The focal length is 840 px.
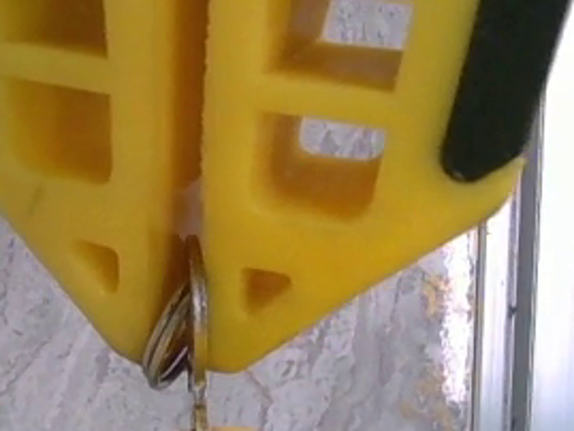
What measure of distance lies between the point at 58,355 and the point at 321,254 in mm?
238

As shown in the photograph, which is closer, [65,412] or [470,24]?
[470,24]

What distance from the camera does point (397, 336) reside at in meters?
0.300

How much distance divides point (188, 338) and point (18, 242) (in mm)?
220

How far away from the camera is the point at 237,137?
0.068 metres

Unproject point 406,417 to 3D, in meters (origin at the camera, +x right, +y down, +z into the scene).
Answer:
(0.041, 0.071, 0.307)

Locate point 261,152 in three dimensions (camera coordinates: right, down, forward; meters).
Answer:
(-0.002, -0.005, 0.070)

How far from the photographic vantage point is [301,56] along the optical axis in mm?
69

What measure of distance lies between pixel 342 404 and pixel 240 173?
245 millimetres

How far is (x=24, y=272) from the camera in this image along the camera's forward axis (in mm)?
284

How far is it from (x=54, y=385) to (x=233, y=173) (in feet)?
0.805

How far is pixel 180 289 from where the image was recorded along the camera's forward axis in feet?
0.257

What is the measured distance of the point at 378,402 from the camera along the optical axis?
30.5cm

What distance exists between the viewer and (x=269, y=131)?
0.071 meters

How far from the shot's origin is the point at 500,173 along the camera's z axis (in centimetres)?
6.8

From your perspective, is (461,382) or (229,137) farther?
(461,382)

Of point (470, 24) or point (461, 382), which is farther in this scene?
point (461, 382)

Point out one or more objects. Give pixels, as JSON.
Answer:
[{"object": "key", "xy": [199, 406]}]
